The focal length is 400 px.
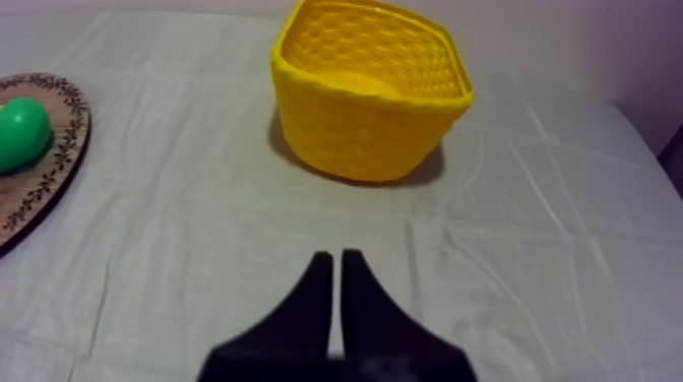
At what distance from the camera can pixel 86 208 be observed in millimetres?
284

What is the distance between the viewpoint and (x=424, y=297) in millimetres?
300

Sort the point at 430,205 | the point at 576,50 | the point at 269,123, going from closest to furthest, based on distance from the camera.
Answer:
the point at 430,205, the point at 269,123, the point at 576,50

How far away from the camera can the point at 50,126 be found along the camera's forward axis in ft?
1.07

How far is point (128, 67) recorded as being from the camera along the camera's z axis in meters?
0.43

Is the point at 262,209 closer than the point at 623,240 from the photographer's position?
Yes

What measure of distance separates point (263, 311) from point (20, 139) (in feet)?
0.90

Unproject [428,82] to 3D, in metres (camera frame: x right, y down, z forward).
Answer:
(0.086, -0.126, 0.436)

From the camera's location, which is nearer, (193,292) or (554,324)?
(193,292)

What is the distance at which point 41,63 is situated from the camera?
0.40m

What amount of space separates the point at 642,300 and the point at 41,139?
0.64 metres

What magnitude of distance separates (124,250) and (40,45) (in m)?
0.43

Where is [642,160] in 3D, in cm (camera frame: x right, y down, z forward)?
(50.0, -5.6, 54.6)

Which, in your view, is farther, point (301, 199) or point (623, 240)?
point (623, 240)

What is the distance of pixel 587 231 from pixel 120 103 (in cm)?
54.9

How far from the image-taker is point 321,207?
13.40 inches

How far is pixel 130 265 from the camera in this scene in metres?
0.26

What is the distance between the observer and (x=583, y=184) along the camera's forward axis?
0.45m

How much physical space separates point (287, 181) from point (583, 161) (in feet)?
1.35

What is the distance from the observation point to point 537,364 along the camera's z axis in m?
0.27

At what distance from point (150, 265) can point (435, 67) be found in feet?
1.16

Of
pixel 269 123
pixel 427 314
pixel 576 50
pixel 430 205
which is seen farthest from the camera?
pixel 576 50

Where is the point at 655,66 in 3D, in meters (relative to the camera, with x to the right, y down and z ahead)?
(0.613, -0.255, 0.600)
